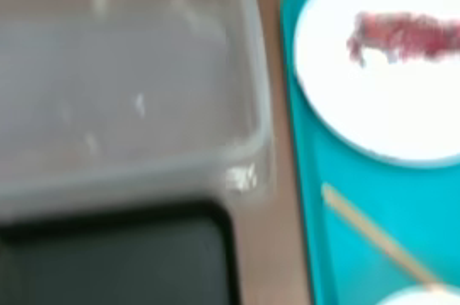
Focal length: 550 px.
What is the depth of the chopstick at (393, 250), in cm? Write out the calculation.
Actual span ≈ 10.4 cm
Edges: (321, 188), (434, 285)
Span in pixels = √((434 − 321)² + (285 − 188)²) = 149 px
Distance = focal length × actual span ÷ span in pixels = 550 × 10.4 ÷ 149 = 38.4 cm
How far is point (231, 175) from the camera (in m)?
0.359
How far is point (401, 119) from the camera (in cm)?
44.1
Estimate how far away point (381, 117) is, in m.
0.442
